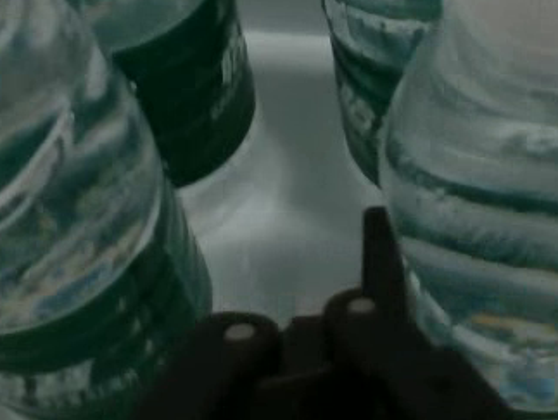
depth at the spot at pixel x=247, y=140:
30cm
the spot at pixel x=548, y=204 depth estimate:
14cm
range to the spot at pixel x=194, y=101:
26cm
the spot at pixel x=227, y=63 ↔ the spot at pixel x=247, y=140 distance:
4cm
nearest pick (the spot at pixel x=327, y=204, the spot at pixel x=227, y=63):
the spot at pixel x=227, y=63
